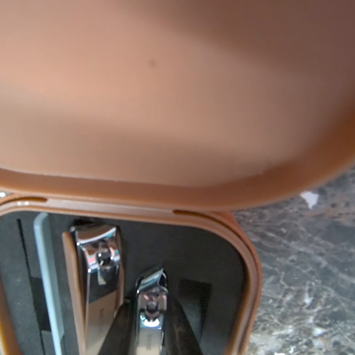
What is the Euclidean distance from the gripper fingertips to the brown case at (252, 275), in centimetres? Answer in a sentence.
From the end effector fingertips to the brown case at (252, 275) it is 5 centimetres.
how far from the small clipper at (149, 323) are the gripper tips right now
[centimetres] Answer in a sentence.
The distance separating the small clipper at (149, 323) from the fingertips is 1 centimetre.
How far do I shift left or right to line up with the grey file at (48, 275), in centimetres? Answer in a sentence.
The lateral shift required before the jaws line up with the grey file at (48, 275) is 4 centimetres to the left.
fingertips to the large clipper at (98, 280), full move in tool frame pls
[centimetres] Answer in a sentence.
The move that takes the tool tip to the large clipper at (98, 280), in its own frame, is 2 centimetres to the left, 2 centimetres up and 0 centimetres back.
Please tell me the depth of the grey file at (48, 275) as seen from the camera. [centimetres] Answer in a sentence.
As far as I can tell, the grey file at (48, 275) is 9 centimetres from the camera.
